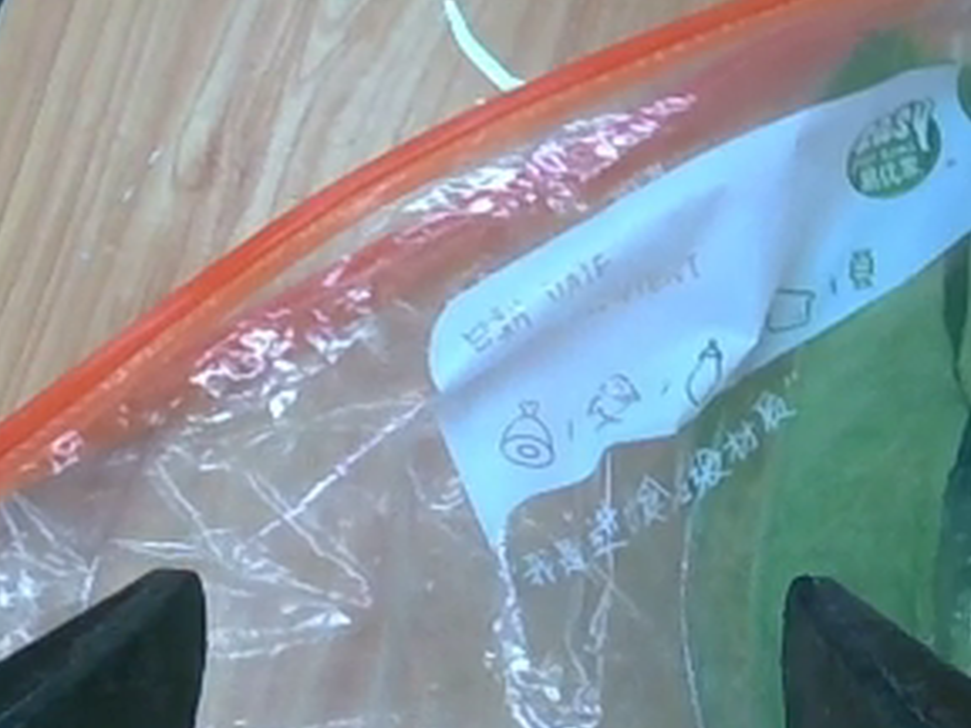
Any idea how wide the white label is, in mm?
39 mm

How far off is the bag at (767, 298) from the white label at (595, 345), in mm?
They're about 34 mm apart.

